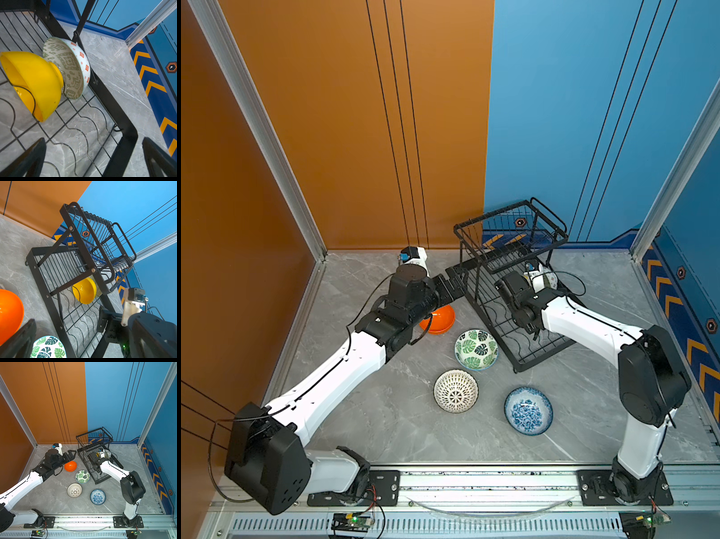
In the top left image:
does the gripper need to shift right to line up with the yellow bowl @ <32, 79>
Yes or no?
no
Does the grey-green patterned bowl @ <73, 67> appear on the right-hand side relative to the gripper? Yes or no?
no
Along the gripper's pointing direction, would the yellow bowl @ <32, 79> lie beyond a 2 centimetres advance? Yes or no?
yes
